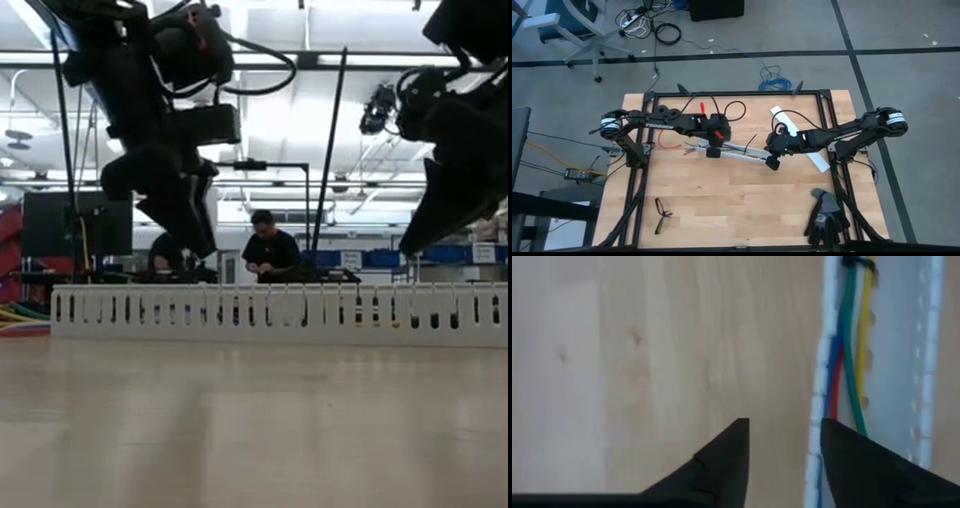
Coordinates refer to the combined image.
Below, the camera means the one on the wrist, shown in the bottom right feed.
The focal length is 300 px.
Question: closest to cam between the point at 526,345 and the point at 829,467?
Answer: point at 829,467

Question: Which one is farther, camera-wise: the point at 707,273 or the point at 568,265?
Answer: point at 568,265

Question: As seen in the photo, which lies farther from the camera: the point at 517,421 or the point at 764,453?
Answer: point at 517,421

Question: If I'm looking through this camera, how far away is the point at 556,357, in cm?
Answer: 24.9

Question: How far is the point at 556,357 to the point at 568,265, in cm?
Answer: 7.6

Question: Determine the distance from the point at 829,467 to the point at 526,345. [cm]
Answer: 26.9

